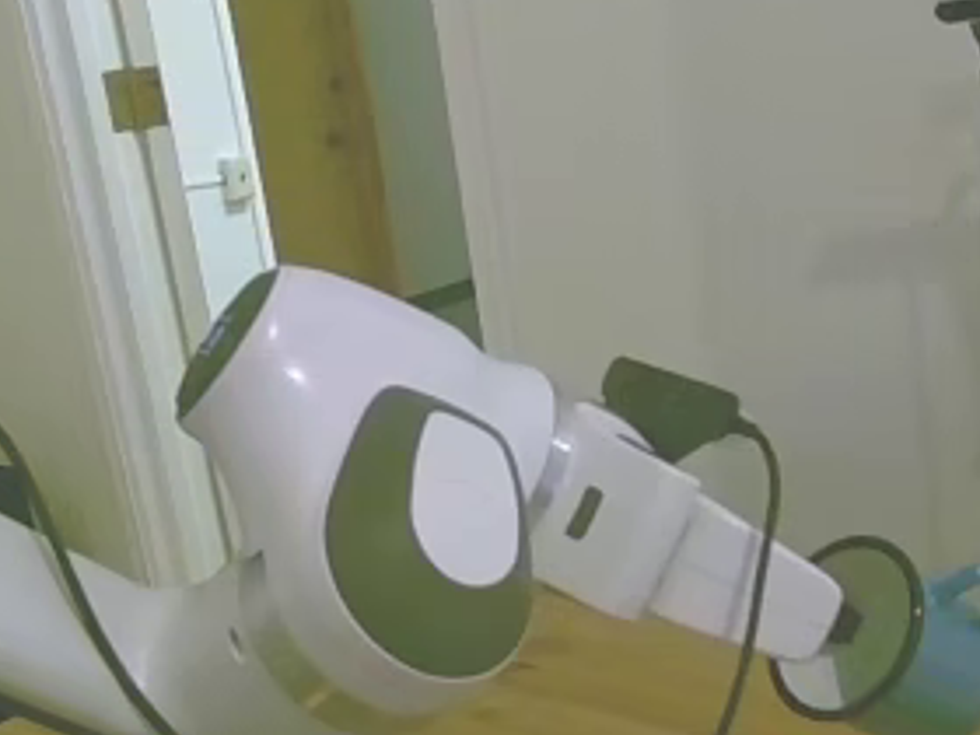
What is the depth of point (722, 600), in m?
0.536
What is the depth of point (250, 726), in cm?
48.6
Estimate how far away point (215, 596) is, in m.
0.504
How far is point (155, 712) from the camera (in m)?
0.504
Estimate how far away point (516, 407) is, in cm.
55.2
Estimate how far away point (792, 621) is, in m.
0.548
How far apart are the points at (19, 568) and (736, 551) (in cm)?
26.5
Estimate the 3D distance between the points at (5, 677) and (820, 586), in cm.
30.6
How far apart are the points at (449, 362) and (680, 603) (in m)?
0.130
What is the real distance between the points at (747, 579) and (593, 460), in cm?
7.7
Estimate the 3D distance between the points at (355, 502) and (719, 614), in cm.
15.9
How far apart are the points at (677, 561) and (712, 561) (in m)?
0.014
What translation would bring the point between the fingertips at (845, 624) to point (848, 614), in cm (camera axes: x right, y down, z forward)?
0.0, -0.7, -1.1
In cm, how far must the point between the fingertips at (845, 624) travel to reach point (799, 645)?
14.9
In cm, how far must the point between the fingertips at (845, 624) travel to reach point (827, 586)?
15.0
